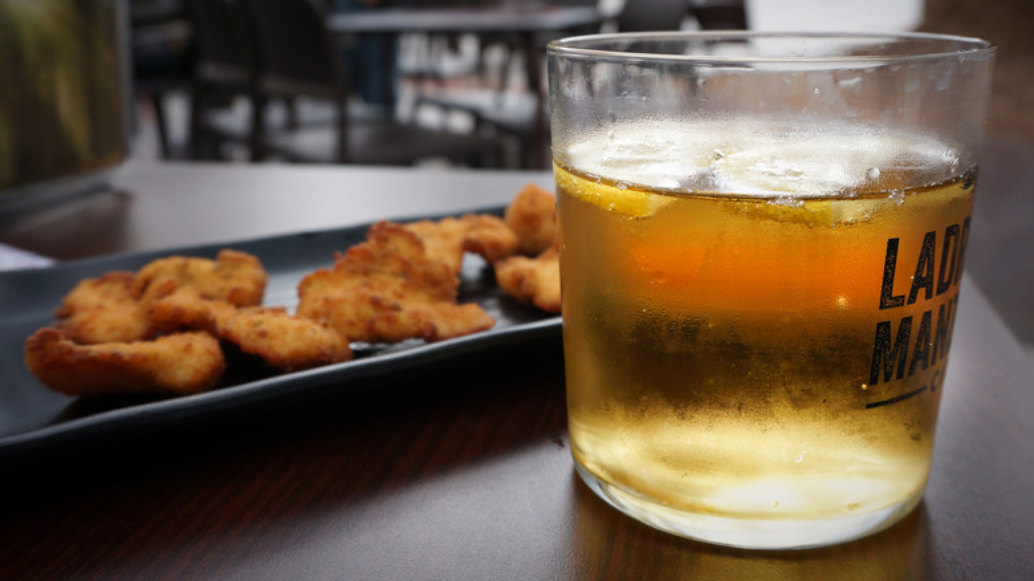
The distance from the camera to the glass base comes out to 22.8 cm.
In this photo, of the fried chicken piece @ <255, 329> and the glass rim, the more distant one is the fried chicken piece.
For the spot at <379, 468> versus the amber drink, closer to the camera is the amber drink.
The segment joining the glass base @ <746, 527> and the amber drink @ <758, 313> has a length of 4.3 cm.
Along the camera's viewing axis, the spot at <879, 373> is 22.5 cm out.
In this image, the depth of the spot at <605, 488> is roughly 24.7 cm.
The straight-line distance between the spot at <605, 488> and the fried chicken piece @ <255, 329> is 10.6 cm.
